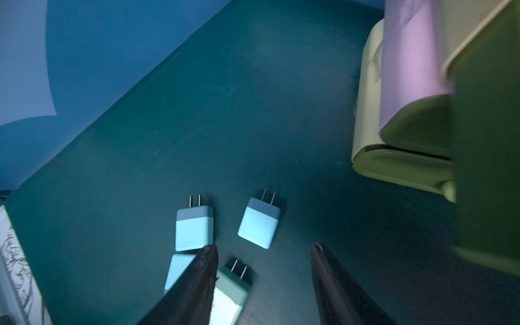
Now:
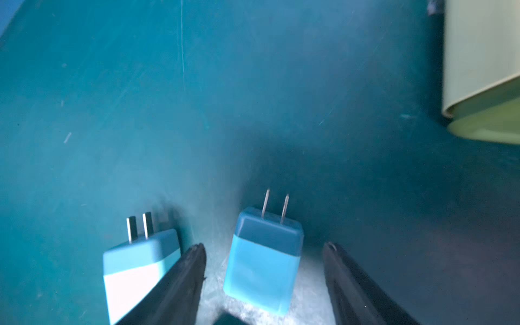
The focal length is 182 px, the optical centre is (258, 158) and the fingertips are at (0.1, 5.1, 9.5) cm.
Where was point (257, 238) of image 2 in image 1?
[258, 209]
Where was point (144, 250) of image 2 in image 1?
[198, 210]
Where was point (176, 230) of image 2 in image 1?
[213, 208]
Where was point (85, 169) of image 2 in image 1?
[165, 169]
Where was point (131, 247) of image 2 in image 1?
[192, 208]
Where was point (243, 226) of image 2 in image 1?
[252, 202]
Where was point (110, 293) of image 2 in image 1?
[178, 229]
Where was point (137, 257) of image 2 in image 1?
[195, 213]
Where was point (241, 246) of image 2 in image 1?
[249, 211]
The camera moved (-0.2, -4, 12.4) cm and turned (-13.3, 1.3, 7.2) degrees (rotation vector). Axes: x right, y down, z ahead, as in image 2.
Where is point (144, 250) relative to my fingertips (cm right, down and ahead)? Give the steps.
Match in image 1: (198, 210)
Lens distortion: small
Without the rotation = (198, 210) rotated by (13.3, -1.3, -7.2) degrees = (200, 174)
Disparity in y = 174 - 250 = -76 px
Pixels from centre = 174 - 158 = 16 px
Depth = (focal length * move down - pixels from centre * move ahead) / disparity = (182 * (-4) - 16 * 12.4) / (-76) = (-728 - 198.4) / (-76) = -926.4 / (-76) = 12.2 cm
Right of the camera ≈ -7.6 cm
Down from the camera ≈ 5.7 cm
From the fingertips = (right, down, depth) - fingertips = (-7.6, 5.7, 12.2) - (0.1, 5.1, 9.5) = (-7.7, 0.6, 2.7) cm
Between the fingers? no
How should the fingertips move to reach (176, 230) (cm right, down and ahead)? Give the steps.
Match in image 1: (213, 208)
Lens distortion: small
Without the rotation = (213, 208) rotated by (13.3, -1.3, -7.2) degrees = (214, 170)
Disparity in y = 170 - 230 = -60 px
Pixels from centre = 170 - 158 = 12 px
Depth = (focal length * move down - pixels from centre * move ahead) / disparity = (182 * (-4) - 12 * 12.4) / (-60) = (-728 - 148.8) / (-60) = -876.8 / (-60) = 14.6 cm
Right of the camera ≈ -6.5 cm
Down from the camera ≈ 5.4 cm
From the fingertips = (right, down, depth) - fingertips = (-6.5, 5.4, 14.6) - (0.1, 5.1, 9.5) = (-6.6, 0.3, 5.1) cm
Between the fingers? no
